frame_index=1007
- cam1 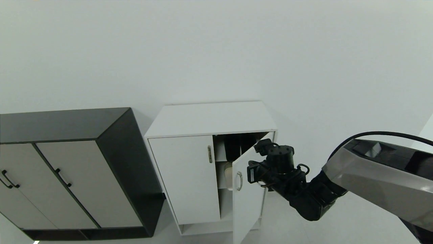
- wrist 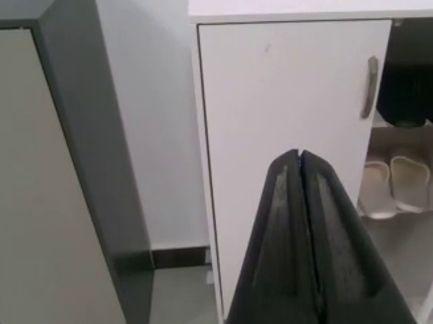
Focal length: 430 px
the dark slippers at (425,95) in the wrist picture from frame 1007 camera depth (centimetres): 62.1
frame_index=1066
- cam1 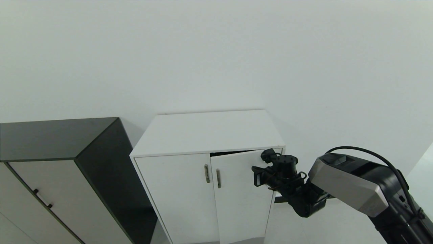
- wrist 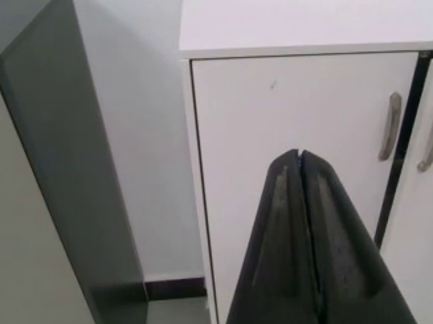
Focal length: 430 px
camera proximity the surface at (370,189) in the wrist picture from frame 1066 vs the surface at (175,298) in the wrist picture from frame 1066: surface at (370,189) in the wrist picture from frame 1066
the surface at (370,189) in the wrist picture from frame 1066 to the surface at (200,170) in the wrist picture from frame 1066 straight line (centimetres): 19.9
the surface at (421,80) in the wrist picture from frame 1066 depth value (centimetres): 42.5
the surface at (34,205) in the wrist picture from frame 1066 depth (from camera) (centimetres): 49.0
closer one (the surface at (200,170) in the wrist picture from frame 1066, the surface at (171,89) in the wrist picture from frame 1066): surface at (200,170) in the wrist picture from frame 1066
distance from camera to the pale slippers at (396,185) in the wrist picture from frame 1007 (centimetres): 73.0
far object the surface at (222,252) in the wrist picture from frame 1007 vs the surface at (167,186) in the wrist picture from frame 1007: surface at (167,186) in the wrist picture from frame 1007
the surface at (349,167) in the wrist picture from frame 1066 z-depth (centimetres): 47.1
